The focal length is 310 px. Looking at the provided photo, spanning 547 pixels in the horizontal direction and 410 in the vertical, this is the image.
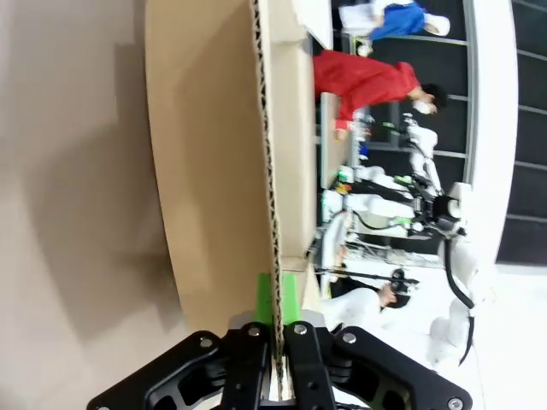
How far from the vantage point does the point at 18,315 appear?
0.497 ft

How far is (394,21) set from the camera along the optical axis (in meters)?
2.108

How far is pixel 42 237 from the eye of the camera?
0.175 m

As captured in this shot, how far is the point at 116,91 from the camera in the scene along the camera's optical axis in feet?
0.748

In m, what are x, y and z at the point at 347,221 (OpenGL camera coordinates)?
(0.683, -0.110, -2.799)

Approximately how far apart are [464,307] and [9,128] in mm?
987

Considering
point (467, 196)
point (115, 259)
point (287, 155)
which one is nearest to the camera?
point (115, 259)

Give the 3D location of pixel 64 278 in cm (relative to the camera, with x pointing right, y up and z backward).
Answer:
(-15.8, -5.2, -19.4)

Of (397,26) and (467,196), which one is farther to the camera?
(397,26)

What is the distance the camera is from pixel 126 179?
0.254m

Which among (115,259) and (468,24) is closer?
(115,259)

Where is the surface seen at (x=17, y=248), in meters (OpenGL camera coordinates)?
(-0.169, -0.026, -0.155)

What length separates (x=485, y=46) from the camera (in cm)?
289.6

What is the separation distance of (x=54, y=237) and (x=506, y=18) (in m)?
4.636

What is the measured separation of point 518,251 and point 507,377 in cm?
232.2

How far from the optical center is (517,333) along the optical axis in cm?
275.6

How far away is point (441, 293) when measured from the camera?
4259 mm

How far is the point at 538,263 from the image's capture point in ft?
11.933

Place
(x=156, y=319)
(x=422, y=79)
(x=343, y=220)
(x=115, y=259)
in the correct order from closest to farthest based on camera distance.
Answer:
(x=115, y=259), (x=156, y=319), (x=343, y=220), (x=422, y=79)

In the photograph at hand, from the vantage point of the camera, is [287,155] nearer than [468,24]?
Yes

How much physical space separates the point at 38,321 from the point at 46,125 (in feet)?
0.459

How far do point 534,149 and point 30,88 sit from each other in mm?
4859

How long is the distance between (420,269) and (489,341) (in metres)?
2.317
